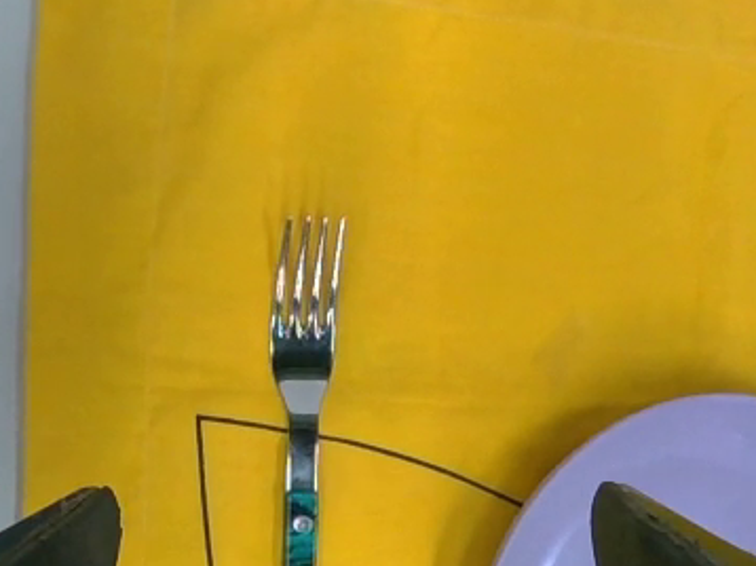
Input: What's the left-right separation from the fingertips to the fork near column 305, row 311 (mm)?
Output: Left 18 millimetres
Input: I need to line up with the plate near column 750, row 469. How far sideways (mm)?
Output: Right 169 millimetres
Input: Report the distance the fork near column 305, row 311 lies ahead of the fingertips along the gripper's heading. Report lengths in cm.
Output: ~14.0 centimetres
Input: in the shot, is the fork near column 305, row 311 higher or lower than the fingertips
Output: Higher
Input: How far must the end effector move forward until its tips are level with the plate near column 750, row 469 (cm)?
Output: ~12.1 centimetres
